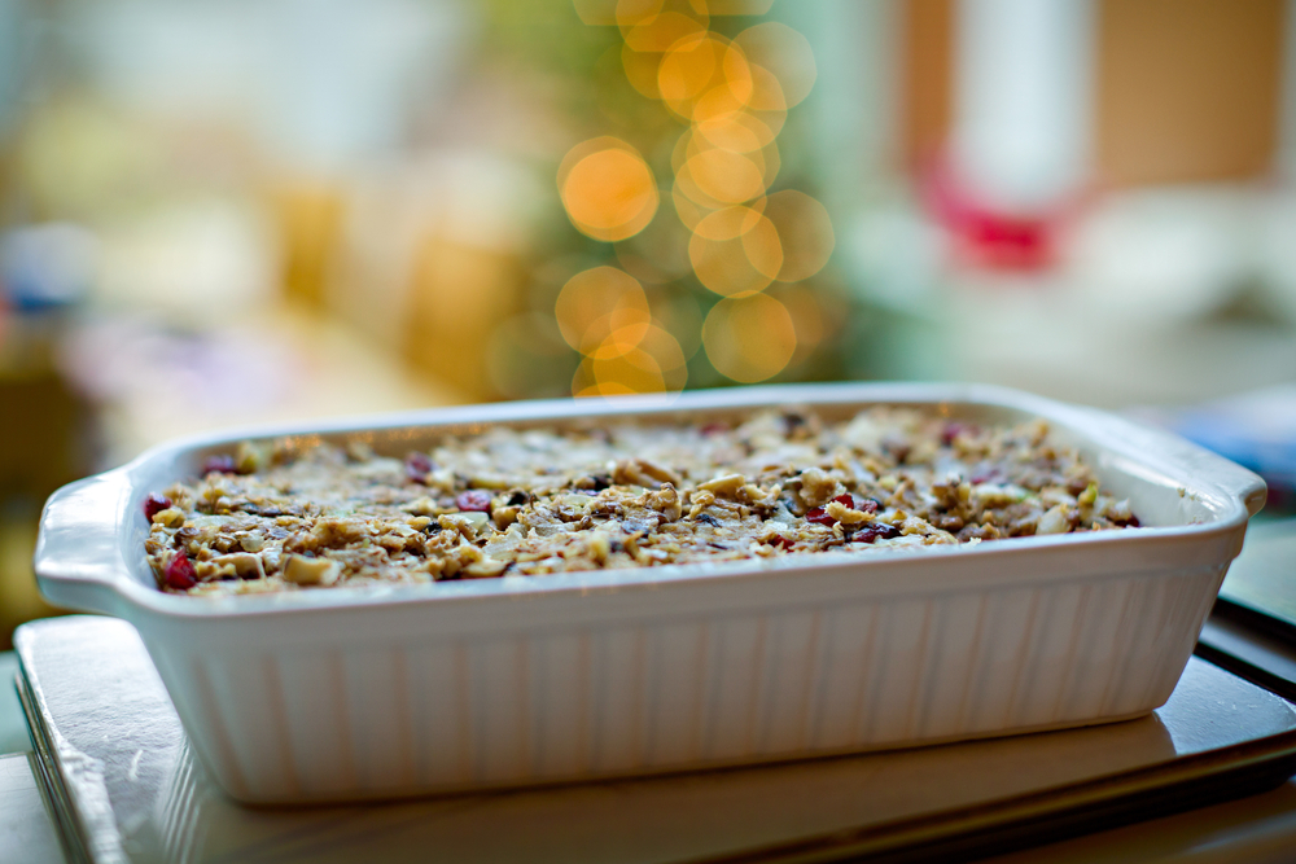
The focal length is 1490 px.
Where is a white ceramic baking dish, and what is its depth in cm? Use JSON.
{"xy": [670, 621], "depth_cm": 37.8}
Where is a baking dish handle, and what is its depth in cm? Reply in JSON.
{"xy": [1189, 460], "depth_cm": 47.7}
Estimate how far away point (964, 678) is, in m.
0.406
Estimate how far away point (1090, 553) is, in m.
0.397
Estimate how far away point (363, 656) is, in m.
0.368
